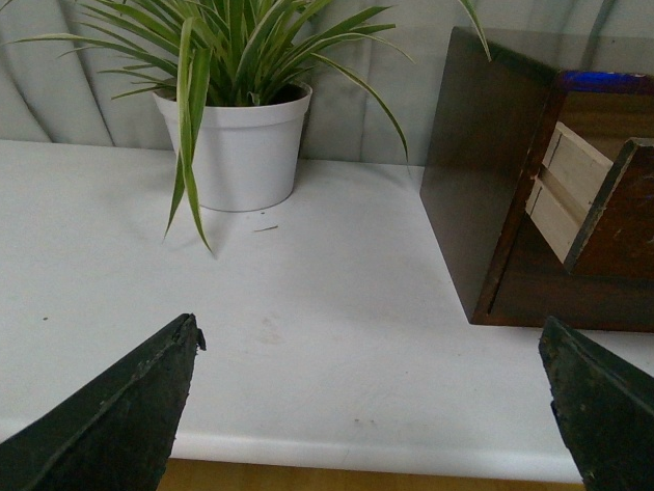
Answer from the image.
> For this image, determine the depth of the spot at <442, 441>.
267 mm
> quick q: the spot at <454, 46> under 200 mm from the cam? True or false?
false
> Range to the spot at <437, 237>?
481 mm
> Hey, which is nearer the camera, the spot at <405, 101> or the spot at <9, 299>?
the spot at <9, 299>
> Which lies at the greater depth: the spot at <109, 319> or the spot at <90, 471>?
the spot at <109, 319>
